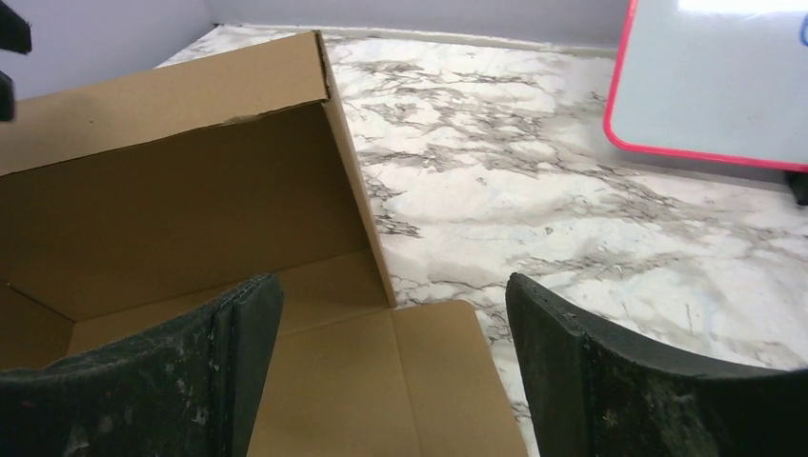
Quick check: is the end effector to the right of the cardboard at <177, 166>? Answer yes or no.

yes

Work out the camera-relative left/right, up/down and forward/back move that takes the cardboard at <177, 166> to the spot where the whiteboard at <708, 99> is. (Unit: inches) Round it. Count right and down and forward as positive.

14, -3, 4

